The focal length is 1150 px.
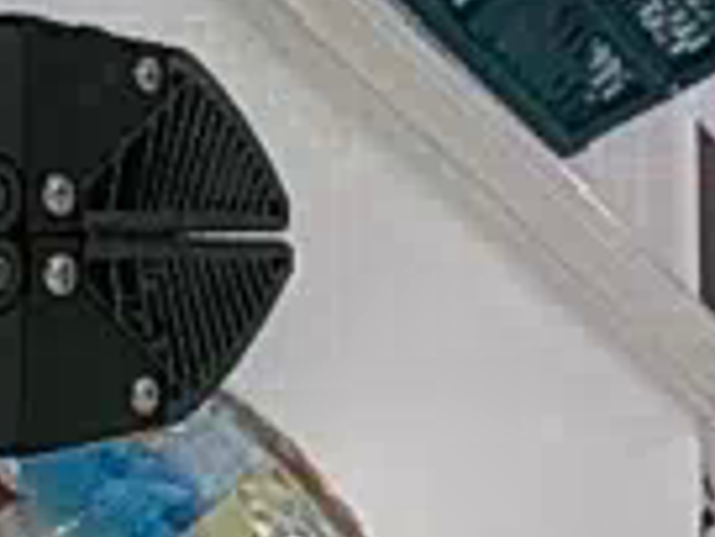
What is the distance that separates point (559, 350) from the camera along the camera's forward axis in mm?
500

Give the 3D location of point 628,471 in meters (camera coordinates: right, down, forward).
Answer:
(0.120, 0.091, 0.500)

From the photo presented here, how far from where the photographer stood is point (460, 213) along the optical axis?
483 mm

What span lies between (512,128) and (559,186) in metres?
0.036

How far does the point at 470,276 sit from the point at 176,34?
0.489 feet

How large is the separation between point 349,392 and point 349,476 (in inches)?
1.18

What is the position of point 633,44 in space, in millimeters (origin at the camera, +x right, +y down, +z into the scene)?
(124, -102, 507)

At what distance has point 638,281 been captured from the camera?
20.17 inches

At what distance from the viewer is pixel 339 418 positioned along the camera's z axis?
0.391 metres

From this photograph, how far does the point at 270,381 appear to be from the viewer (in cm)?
37.6

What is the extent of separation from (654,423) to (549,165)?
0.143 meters

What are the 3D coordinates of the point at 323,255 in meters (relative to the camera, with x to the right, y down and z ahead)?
(-0.010, -0.005, 0.417)

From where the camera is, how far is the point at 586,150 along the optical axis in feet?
1.929

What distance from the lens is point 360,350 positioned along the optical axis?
0.411 meters

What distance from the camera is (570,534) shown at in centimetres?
45.3

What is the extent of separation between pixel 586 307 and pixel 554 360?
0.120ft

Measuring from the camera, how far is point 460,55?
52.6 cm
